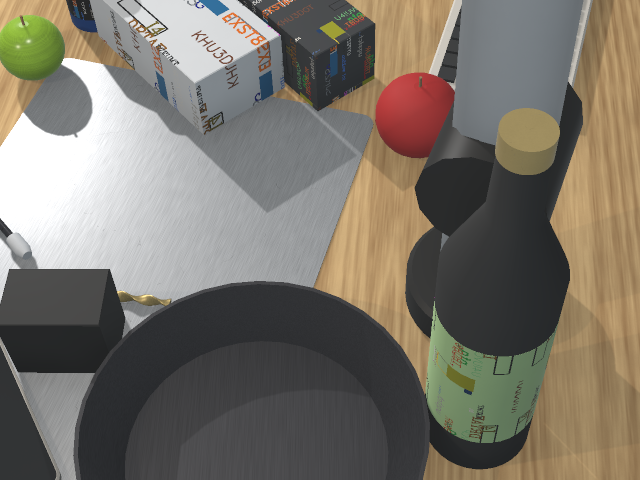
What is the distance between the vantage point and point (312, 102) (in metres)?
0.94

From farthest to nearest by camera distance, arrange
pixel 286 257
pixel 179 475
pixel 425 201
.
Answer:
1. pixel 286 257
2. pixel 179 475
3. pixel 425 201

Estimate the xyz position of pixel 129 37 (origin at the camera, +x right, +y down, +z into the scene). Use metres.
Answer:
(-0.174, -0.185, 0.951)

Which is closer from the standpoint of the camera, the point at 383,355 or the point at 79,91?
the point at 383,355

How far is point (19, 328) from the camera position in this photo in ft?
2.42

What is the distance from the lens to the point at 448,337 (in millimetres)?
623

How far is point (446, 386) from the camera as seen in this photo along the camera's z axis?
0.66 m

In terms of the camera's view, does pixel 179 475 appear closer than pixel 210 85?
Yes

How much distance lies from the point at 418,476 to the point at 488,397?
0.245 ft

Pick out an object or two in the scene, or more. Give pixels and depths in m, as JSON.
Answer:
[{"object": "box", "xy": [60, 319], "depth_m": 0.736}]

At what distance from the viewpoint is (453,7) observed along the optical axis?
3.316ft

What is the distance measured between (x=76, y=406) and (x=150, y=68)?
33.4 centimetres

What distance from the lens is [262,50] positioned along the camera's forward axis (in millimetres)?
913

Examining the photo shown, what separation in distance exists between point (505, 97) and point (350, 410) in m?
0.27

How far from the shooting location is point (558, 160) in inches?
25.84

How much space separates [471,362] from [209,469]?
0.22m

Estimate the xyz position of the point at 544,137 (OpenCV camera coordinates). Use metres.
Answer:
(0.110, -0.050, 0.511)

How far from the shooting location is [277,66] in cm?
94.1
